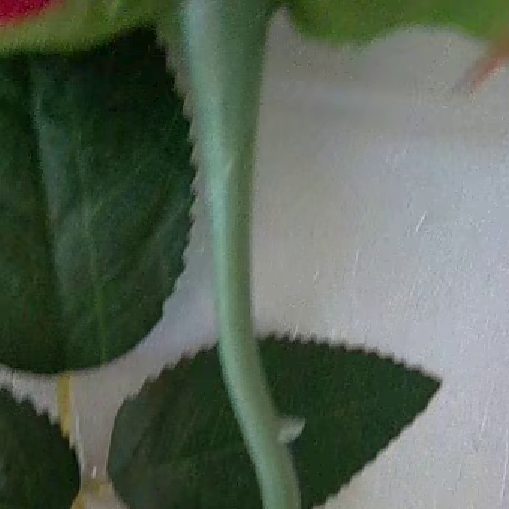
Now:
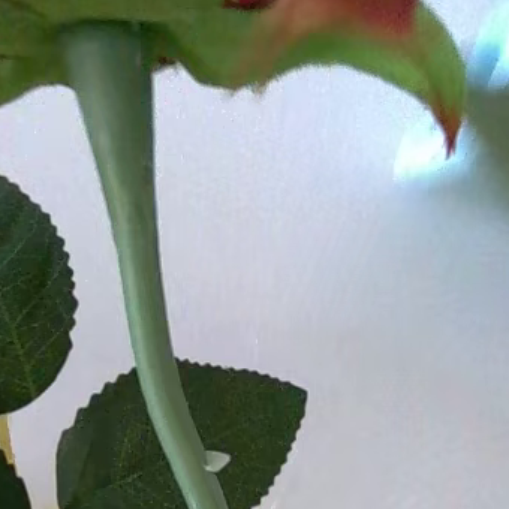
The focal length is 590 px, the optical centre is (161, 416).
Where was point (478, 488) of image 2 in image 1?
out of view
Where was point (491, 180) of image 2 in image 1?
out of view
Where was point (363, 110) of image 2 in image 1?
out of view
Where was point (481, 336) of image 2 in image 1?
out of view
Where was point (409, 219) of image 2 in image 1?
out of view
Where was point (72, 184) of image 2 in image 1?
out of view
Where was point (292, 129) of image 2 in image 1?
out of view
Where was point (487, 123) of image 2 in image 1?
out of view
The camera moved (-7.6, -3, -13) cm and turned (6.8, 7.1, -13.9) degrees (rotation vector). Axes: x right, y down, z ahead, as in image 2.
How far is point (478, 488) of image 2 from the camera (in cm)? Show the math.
In image 1: out of view, so can't triangulate
Depth by eye ≈ 24.5 cm
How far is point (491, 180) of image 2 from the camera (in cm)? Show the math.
In image 1: out of view, so can't triangulate
Depth by eye ≈ 22.9 cm
